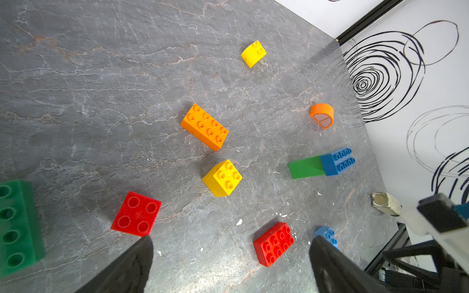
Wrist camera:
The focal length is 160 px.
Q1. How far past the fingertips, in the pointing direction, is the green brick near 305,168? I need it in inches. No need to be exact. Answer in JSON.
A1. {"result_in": 8}

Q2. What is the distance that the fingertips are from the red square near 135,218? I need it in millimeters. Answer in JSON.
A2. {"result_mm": 101}

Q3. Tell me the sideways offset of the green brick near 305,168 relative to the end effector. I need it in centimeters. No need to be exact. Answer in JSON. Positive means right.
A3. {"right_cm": 13}

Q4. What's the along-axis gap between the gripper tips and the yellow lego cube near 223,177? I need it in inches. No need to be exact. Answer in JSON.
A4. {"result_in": 4}

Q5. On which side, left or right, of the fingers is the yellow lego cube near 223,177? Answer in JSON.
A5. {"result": "left"}

